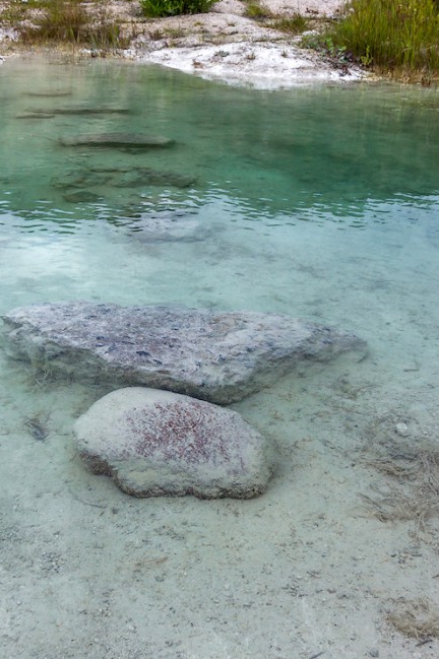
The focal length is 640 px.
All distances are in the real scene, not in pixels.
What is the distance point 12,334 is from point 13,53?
1111cm

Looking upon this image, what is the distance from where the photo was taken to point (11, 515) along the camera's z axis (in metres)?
1.65

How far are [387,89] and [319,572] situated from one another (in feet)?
29.1

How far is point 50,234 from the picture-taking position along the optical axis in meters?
3.54

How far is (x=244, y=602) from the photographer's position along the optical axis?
1.43 metres

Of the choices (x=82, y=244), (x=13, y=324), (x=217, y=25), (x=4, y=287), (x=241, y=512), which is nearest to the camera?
(x=241, y=512)

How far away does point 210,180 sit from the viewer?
4.68 m

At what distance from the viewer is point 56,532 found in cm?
160

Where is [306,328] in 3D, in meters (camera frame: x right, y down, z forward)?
(0.33, 0.00, 2.49)

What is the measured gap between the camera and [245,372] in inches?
86.6

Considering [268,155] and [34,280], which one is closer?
[34,280]

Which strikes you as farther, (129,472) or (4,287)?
(4,287)

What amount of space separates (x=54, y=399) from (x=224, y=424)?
614 mm

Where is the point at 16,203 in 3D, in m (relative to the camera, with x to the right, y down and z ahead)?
(-1.27, -0.79, 4.01)

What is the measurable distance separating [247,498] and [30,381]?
35.6 inches

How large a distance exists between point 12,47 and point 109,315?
11.9 m

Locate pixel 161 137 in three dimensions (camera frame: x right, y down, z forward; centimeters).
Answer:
(-51, -168, 561)

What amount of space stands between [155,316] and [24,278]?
858 millimetres

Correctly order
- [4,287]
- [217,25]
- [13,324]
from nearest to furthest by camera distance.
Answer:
1. [13,324]
2. [4,287]
3. [217,25]

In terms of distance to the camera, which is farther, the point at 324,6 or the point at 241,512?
the point at 324,6

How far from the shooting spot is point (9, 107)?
674 centimetres

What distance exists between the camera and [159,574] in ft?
4.90

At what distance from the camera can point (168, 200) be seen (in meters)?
4.19
